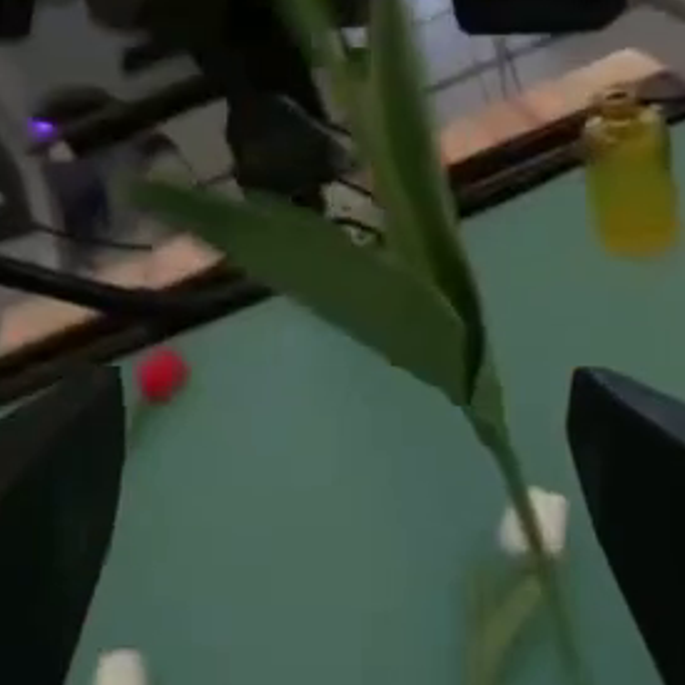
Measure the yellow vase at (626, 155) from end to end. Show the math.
True size ~ 12.7 cm
Opposite edges: (616, 92), (642, 256)
Apparent size = sqrt((642 - 616)**2 + (256 - 92)**2) = 166 px
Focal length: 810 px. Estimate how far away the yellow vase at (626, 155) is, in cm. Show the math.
Distance = focal length * true size / apparent size = 810 * 12.7 / 166 = 62.0 cm
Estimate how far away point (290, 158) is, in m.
0.675
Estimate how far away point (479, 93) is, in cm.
273.0
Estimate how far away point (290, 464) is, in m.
0.581
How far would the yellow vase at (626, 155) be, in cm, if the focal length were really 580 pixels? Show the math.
Distance = focal length * true size / apparent size = 580 * 12.7 / 166 = 44.4 cm
